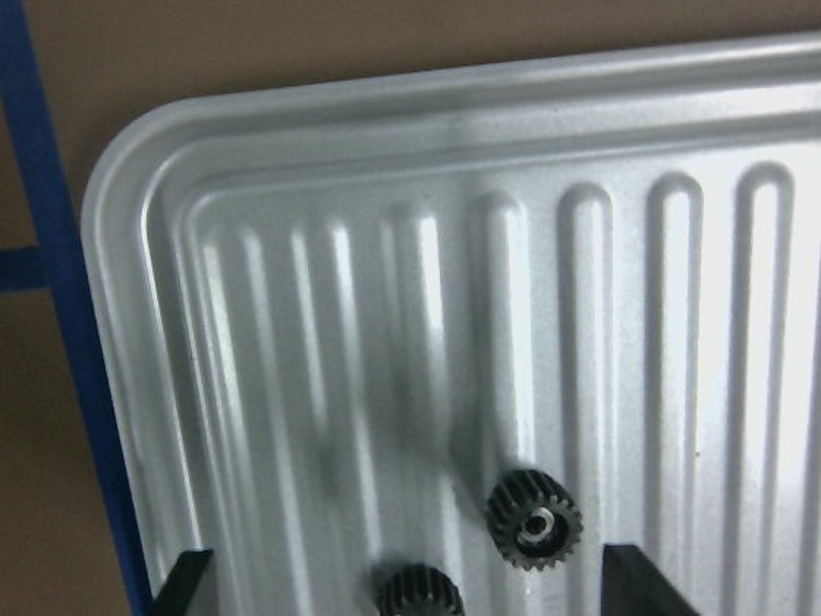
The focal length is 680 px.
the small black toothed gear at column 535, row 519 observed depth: 16.7 cm.
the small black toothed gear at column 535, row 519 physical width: 2.1 cm.
